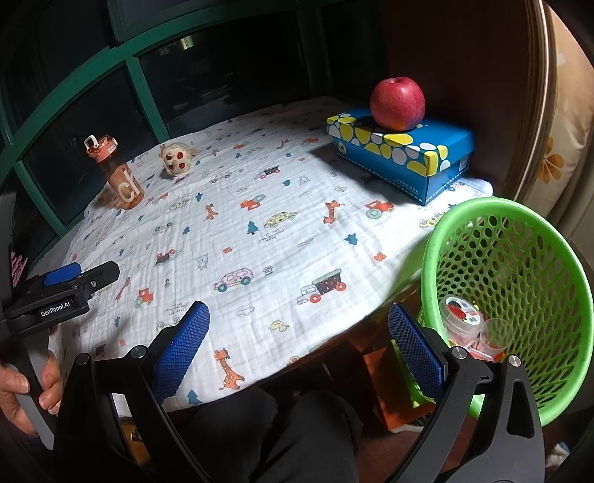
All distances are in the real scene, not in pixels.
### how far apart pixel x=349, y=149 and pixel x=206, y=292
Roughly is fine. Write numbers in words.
Thirty-three centimetres.

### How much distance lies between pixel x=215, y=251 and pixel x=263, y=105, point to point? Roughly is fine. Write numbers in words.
Sixty-six centimetres.

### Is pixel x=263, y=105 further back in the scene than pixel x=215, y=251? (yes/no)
Yes.

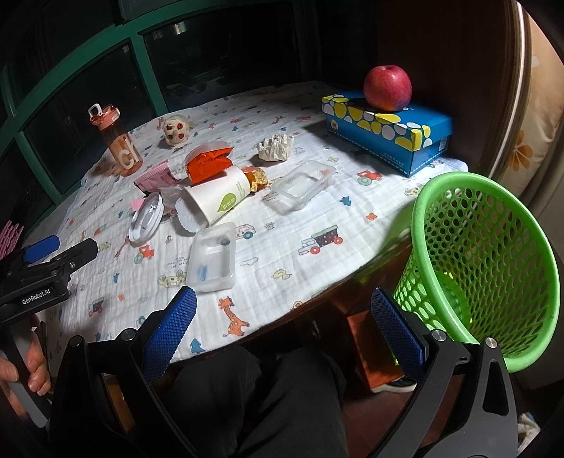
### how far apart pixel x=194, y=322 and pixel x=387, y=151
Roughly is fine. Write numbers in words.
Thirty-eight centimetres.

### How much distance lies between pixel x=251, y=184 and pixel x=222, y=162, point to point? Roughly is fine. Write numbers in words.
Six centimetres.

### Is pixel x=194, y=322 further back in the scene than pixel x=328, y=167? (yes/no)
No.

